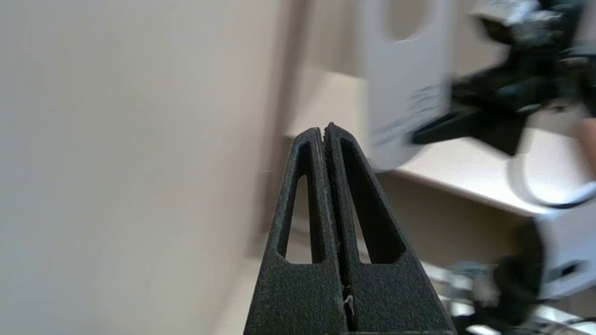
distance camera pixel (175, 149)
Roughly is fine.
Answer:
Roughly 56 cm
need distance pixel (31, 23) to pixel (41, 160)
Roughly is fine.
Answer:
Roughly 11 cm
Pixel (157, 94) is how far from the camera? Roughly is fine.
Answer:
Roughly 47 cm
